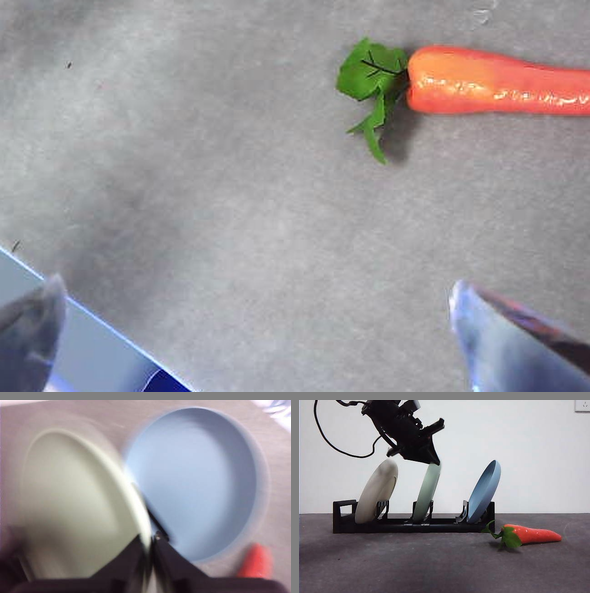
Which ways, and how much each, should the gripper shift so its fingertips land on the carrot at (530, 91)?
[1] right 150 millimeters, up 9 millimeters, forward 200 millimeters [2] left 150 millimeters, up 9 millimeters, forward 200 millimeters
1
